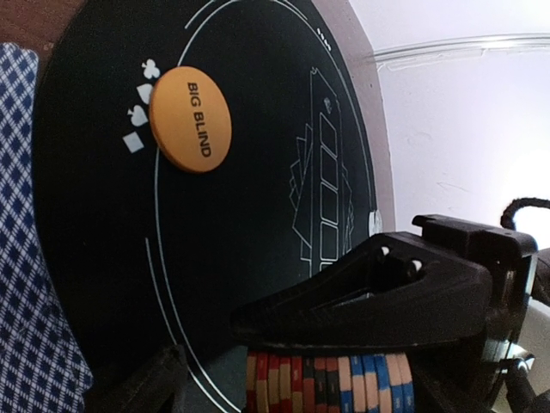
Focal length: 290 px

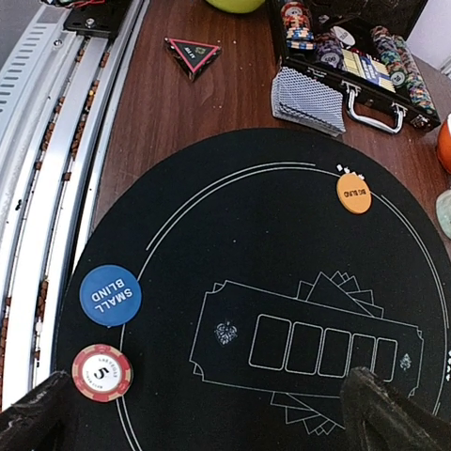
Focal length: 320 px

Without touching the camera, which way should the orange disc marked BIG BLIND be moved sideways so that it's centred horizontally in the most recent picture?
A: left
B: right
A

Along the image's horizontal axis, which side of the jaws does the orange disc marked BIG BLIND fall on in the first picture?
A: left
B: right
A

